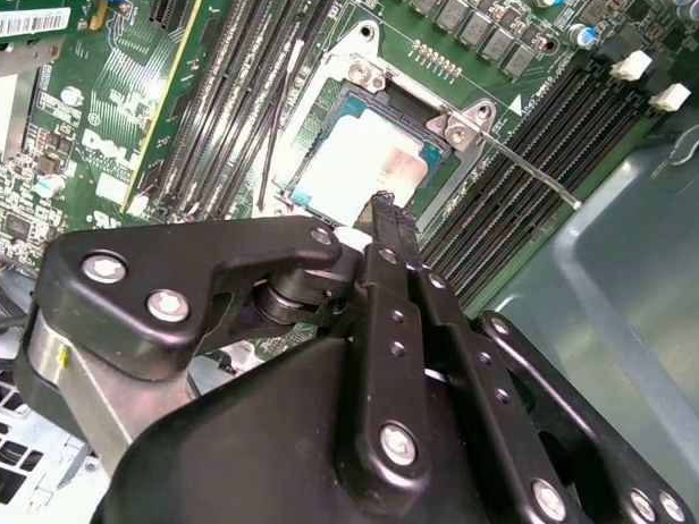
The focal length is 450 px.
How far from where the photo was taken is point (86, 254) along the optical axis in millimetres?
70

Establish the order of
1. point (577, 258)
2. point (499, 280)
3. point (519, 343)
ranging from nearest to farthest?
point (519, 343) → point (577, 258) → point (499, 280)

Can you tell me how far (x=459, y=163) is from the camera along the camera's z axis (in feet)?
0.629

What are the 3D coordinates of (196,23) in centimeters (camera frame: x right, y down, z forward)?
(-4.9, -7.6, 14.2)

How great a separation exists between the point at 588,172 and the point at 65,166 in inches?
9.01

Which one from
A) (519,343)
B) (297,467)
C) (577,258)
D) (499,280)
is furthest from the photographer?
(499,280)

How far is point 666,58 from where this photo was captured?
166 mm

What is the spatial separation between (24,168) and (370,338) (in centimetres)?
20.2

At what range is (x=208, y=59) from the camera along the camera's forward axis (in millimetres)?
169

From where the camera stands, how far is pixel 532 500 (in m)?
0.063

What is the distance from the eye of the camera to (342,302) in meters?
0.116

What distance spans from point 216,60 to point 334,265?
0.108 m

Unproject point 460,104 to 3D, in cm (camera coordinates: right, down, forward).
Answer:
(4.4, -6.3, 18.0)

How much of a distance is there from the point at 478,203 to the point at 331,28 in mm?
93

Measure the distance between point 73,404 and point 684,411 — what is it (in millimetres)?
149

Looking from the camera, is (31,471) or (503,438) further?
(31,471)

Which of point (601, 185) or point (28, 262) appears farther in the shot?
point (28, 262)

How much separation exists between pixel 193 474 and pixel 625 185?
7.94 inches

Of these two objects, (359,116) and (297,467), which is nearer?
(297,467)

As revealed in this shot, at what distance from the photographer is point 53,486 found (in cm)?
22.6

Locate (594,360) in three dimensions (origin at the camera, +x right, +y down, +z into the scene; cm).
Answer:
(8.7, 3.5, 16.0)

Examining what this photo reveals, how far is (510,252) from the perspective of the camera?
210 mm

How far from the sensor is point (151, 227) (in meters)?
0.083
